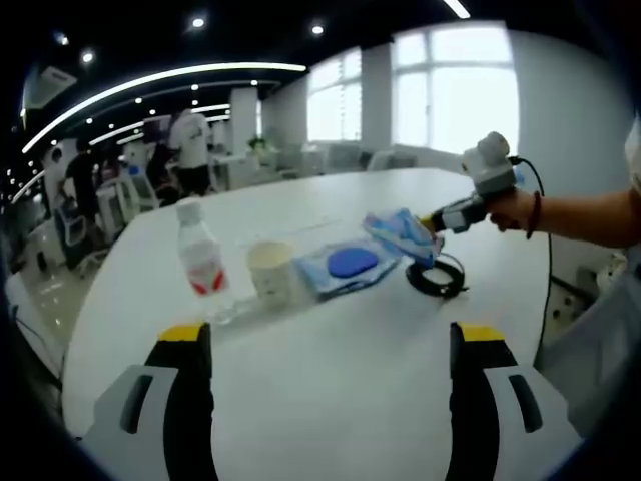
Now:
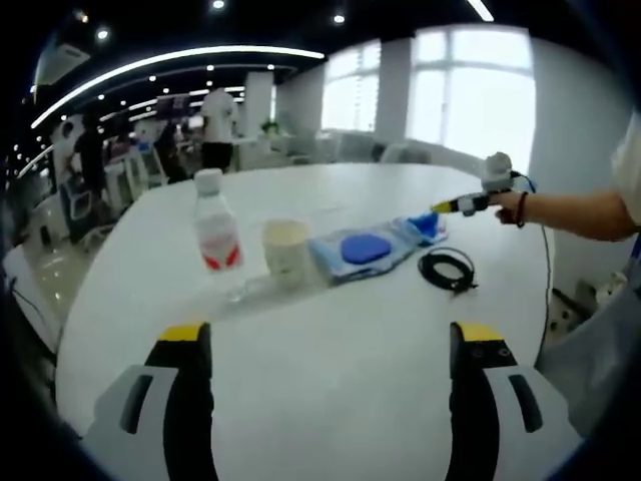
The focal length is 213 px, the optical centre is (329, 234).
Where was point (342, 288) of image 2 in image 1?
[329, 303]
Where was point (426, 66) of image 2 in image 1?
[406, 70]
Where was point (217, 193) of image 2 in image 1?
[199, 221]
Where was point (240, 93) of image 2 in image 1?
[226, 111]
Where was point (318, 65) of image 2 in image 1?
[301, 78]
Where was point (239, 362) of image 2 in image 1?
[232, 381]
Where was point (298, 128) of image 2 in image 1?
[285, 143]
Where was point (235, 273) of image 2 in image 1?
[222, 296]
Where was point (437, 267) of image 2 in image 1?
[425, 273]
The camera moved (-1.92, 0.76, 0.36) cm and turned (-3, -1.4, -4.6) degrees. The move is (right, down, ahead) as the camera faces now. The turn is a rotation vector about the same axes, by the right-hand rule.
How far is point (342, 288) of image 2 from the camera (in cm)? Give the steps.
Match in image 1: (329, 303)
Lens distortion: small
With the camera's turn undone = (329, 303) rotated by (3, 1.4, 4.6) degrees = (329, 291)
Disparity in x = 329 - 342 = -13 px
Pixels from centre = 329 - 329 = 0 px
Depth = (focal length * move right - pixels from centre * move ahead) / disparity = (213 * (-1.92) - 0 * 0.36) / (-13) = (-408.96 - 0) / (-13) = -408.96 / (-13) = 31.5 cm
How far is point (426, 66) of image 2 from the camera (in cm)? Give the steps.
Match in image 1: (406, 70)
Lens distortion: too large to triangulate
Depth by eye: about 190.9 cm
